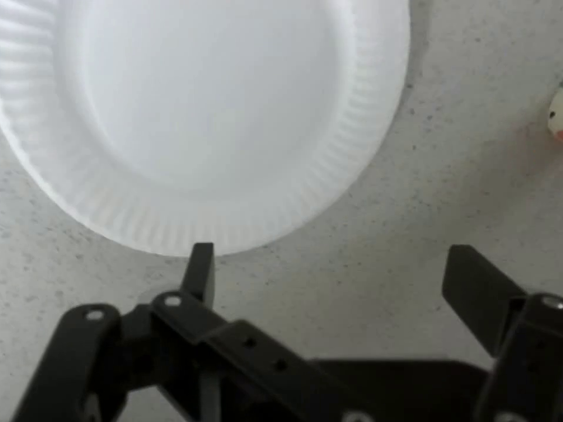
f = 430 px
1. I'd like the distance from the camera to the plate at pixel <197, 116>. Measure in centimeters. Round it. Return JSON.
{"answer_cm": 25}
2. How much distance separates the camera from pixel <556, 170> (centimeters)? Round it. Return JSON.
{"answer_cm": 38}
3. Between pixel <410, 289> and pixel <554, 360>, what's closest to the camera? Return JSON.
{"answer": "pixel <554, 360>"}
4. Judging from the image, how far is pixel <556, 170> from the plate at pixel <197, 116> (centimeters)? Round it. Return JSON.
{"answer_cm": 31}
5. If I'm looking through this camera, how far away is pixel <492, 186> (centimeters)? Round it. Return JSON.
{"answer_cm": 36}
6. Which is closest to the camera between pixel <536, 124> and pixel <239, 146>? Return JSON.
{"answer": "pixel <239, 146>"}
